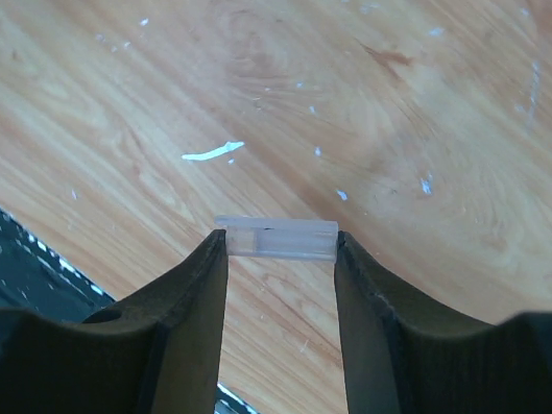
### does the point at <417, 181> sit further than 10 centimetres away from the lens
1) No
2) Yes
2

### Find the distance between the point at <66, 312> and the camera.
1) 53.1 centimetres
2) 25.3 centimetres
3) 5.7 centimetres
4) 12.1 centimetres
2

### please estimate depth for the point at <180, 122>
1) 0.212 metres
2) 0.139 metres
1

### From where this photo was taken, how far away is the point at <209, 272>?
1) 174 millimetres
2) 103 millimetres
2

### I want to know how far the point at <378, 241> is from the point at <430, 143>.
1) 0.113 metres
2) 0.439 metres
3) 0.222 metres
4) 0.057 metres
4

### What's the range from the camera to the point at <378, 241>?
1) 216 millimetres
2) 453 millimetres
1

